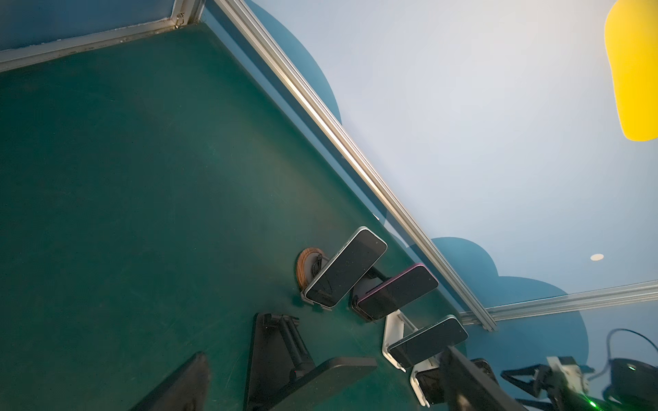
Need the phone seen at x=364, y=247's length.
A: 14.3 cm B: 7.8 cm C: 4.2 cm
A
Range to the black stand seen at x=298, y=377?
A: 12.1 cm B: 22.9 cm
B
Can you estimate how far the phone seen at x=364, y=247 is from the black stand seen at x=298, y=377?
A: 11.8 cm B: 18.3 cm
B
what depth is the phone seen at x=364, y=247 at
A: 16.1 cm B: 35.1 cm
B
